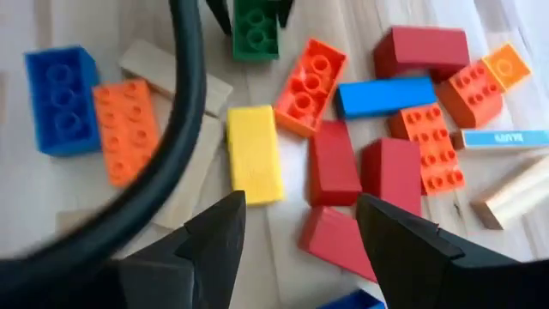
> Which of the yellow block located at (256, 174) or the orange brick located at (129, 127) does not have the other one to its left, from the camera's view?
the orange brick
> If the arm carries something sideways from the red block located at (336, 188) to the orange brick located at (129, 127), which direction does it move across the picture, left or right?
left
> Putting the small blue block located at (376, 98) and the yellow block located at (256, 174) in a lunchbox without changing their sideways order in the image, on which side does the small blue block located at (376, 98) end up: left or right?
right
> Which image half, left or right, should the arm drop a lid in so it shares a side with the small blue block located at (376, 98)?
right
